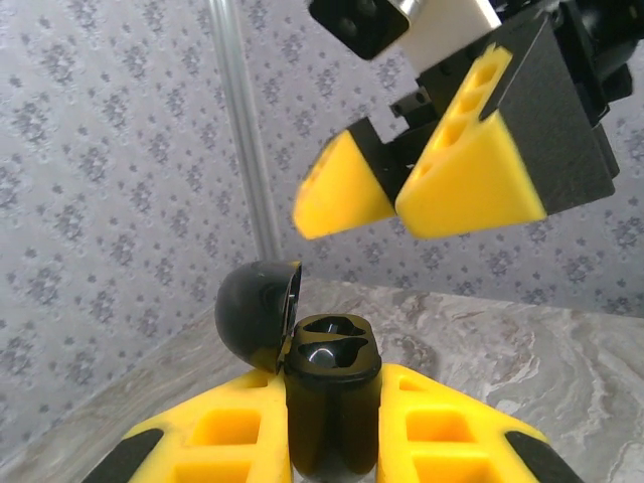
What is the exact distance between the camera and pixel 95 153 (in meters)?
0.55

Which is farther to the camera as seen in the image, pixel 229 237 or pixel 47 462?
pixel 229 237

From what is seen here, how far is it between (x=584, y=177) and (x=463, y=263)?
2.004ft

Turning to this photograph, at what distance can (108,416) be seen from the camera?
0.50 metres

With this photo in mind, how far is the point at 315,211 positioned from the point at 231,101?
63.8 centimetres

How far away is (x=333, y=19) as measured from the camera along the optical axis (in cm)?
18.4

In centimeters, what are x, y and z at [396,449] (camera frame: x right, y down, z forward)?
(1.0, 3.1, 5.8)

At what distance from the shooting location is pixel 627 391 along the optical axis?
1.399 feet

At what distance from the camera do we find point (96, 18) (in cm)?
53.9

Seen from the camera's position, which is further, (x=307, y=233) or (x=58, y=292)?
(x=58, y=292)

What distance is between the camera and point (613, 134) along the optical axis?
534mm

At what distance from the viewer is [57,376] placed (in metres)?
0.52

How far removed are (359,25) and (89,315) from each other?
54.9cm

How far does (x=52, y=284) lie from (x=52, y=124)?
0.21m

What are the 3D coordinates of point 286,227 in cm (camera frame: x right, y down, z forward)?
(-8.8, -3.1, 86.1)

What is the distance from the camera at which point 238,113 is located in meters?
0.77

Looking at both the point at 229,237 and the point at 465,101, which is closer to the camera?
the point at 465,101
